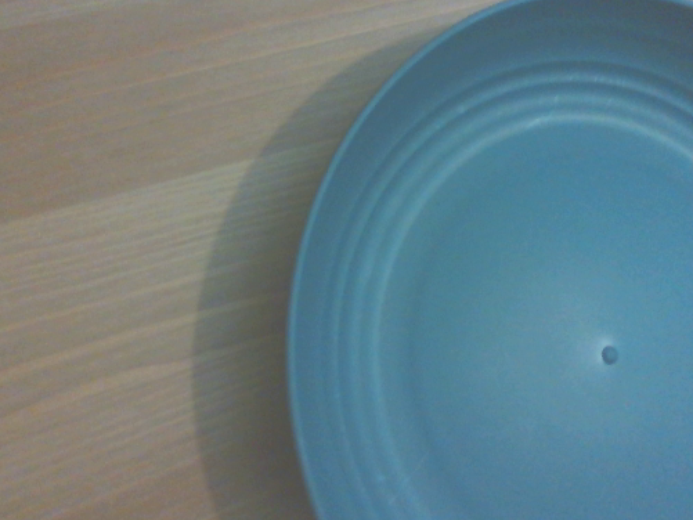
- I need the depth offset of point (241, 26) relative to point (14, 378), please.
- Roughly 3.2 centimetres farther from the camera.
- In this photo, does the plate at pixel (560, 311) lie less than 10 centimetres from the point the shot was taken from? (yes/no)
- no
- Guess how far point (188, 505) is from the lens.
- Maybe 20.4 centimetres.
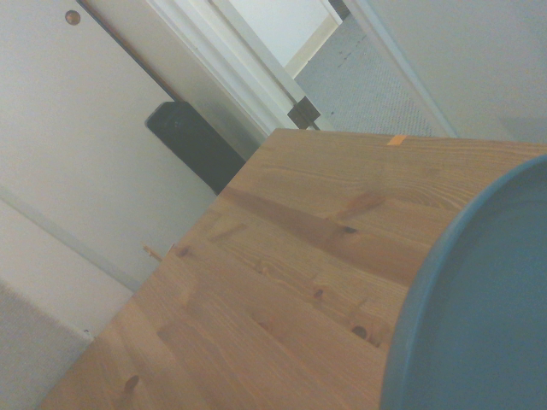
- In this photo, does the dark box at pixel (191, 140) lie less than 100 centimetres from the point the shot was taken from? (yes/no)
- no
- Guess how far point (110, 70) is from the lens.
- Maybe 255.5 centimetres.
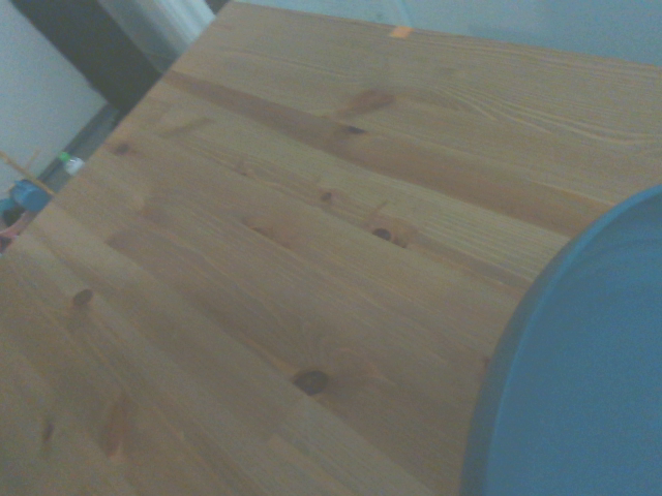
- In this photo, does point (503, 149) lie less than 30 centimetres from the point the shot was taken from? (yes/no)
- no
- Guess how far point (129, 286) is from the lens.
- Maybe 64.0 centimetres.
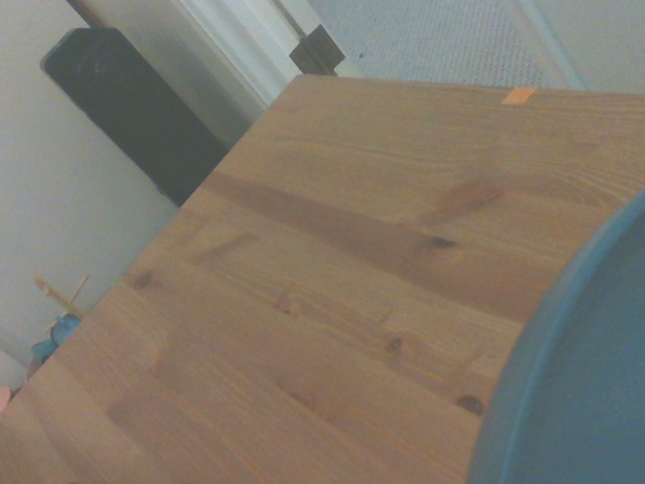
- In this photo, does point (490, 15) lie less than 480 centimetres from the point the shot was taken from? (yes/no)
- yes
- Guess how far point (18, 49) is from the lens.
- Maybe 257.7 centimetres.
